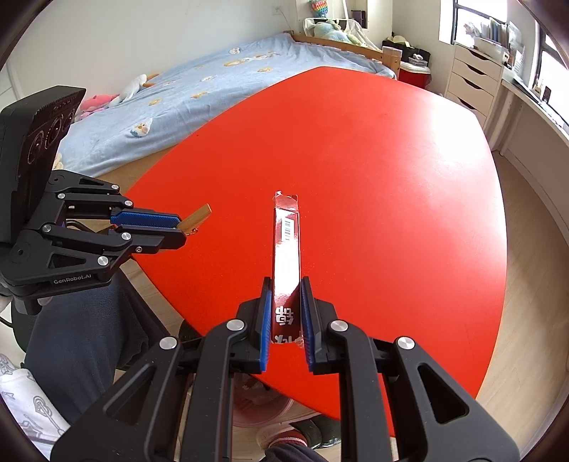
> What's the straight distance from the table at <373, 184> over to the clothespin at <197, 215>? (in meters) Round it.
0.19 meters
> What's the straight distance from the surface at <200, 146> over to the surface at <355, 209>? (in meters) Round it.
0.26 meters
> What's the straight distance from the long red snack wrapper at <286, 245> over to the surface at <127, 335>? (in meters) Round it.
0.30 meters
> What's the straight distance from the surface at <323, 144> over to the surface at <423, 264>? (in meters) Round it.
0.21 meters
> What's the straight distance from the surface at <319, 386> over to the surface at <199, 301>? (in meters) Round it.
0.12 meters
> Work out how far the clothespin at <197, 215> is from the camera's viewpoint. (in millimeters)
162 millimeters
